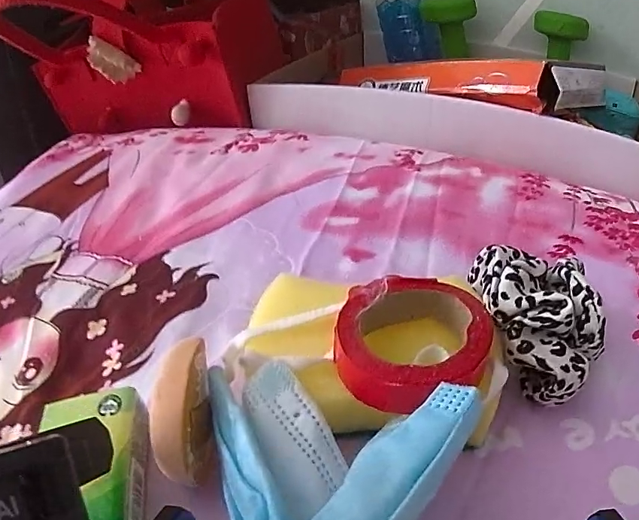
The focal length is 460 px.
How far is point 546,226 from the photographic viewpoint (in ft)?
0.896

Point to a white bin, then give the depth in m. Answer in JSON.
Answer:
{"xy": [453, 123], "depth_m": 0.373}

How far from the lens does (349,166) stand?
34.4 cm

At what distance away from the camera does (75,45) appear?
0.460m

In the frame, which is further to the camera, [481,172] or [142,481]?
[481,172]

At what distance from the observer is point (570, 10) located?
1.663 ft

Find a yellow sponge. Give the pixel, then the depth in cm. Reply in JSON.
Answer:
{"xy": [292, 296], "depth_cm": 19.0}

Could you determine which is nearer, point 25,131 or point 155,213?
point 155,213

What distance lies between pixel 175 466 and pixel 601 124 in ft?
1.777

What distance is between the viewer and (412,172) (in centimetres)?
33.0

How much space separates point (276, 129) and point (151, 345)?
0.964 ft

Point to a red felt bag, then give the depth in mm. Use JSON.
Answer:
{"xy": [130, 48], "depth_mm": 425}

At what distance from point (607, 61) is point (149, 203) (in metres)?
0.598

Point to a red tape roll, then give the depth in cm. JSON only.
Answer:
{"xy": [412, 345], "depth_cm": 16.1}

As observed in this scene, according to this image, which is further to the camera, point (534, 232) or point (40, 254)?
point (40, 254)

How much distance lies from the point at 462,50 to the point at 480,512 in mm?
588

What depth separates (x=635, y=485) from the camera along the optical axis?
0.440 ft

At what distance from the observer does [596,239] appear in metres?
0.260

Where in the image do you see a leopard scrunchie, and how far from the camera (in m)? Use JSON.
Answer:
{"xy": [543, 311], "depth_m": 0.161}

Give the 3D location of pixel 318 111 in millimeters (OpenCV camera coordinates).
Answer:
(-4, -141, 424)

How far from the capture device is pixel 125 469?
0.467 feet

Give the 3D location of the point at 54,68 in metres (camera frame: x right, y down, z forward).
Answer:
(-0.319, -0.249, 0.460)
